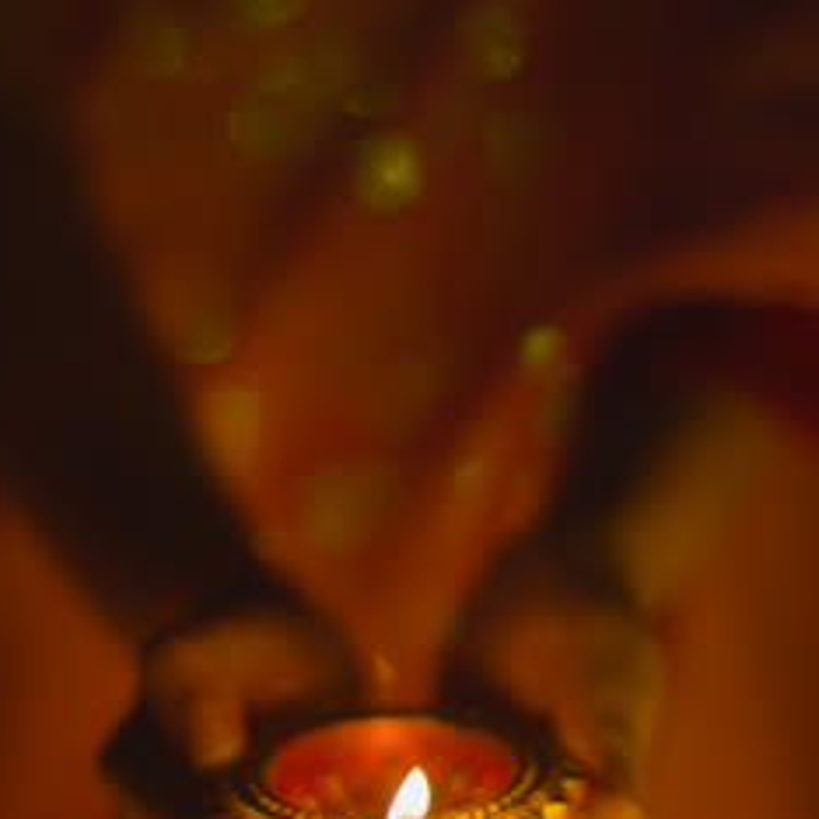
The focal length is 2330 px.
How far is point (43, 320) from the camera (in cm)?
71.1
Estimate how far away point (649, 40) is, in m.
0.741
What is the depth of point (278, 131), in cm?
78.3
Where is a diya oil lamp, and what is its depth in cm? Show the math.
Pixel: (397, 803)
Edge pixels: (211, 810), (586, 792)
Apparent size = sqrt((586 - 211)^2 + (810 - 792)^2) = 375 px
True size: about 9.0 cm
Distance = focal length * true size / apparent size = 2330 * 9.0 / 375 = 55.9 cm
